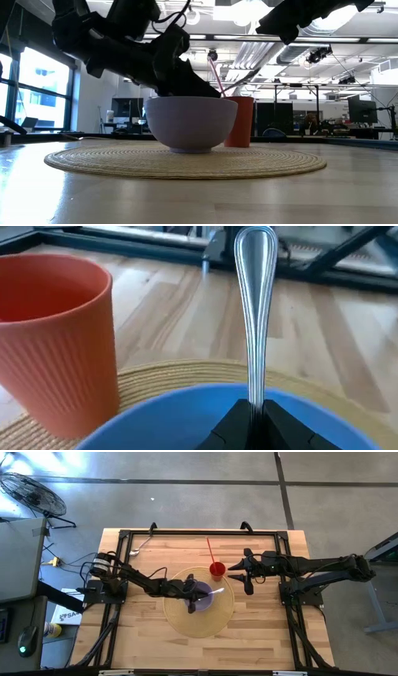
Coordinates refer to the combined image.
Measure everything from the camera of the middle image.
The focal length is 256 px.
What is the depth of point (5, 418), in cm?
20.0
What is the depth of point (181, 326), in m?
0.329
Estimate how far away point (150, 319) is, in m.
0.334
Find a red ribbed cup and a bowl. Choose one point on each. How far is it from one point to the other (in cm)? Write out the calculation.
Red ribbed cup: at (50, 336), depth ≈ 12.3 cm
Bowl: at (164, 422), depth ≈ 13.6 cm
Gap in the image plane ≈ 6.8 cm
Depth gap = 13.6 - 12.3 = 1.3 cm
Total distance = sqrt(gap in the image plane^2 + depth gap^2) = sqrt(6.8^2 + 1.3^2) = 6.9 cm
